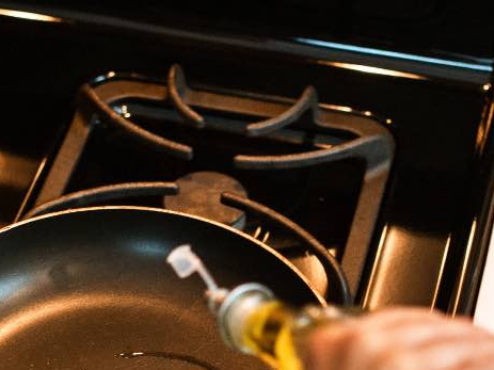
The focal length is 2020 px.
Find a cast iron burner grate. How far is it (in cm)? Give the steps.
Position in the image: (232, 169)
Opposite edges: (70, 130), (381, 200)
Apparent size = sqrt((381 - 70)^2 + (200 - 130)^2) = 319 px
Actual size ≈ 21.9 cm
Depth = focal length * actual size / apparent size = 2020 * 21.9 / 319 = 138.7 cm
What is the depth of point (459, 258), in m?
1.292
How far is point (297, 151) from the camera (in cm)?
139.4
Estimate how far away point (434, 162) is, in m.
1.369
